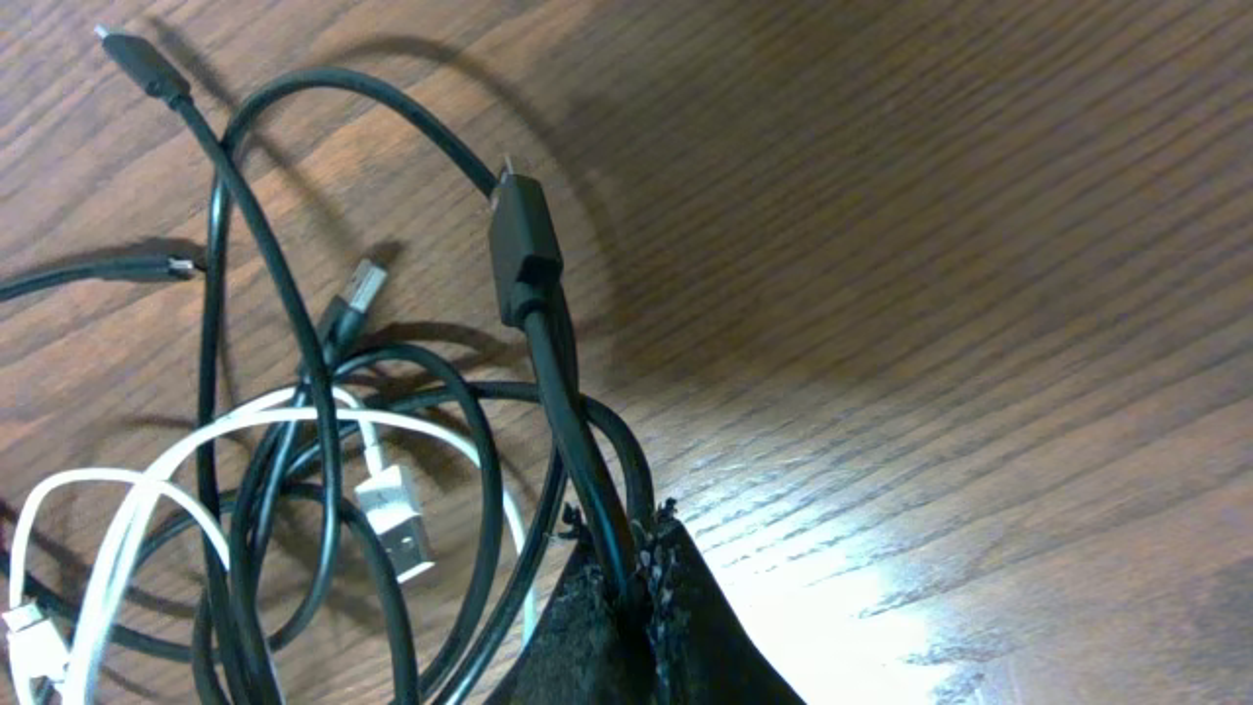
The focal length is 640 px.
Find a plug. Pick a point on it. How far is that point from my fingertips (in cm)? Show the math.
Where the fingertips would meet: at (619, 583), depth ≈ 9.5 cm
Plug: at (388, 490), depth ≈ 17.2 cm
Ahead = object depth - fingertip depth = 17.2 - 9.5 = 7.7 cm
Right of the fingertips ≈ -6.3 cm
Down from the fingertips ≈ 0.3 cm
Total distance = √(ahead² + right² + down²) = √(7.7² + (-6.3)² + 0.3²) = 10.0 cm
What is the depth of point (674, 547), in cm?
8.3
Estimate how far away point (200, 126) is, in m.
0.176
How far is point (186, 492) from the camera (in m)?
0.181
